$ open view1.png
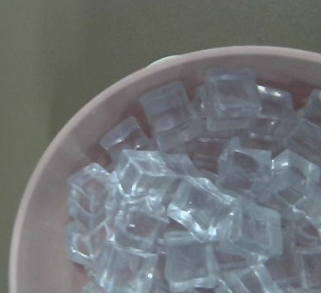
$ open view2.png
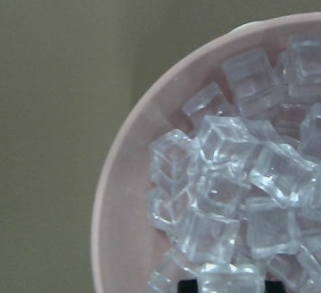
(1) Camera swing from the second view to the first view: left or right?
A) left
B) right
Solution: B) right
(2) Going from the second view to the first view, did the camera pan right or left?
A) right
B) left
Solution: A) right
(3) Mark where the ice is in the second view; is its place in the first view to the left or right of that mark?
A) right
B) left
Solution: B) left
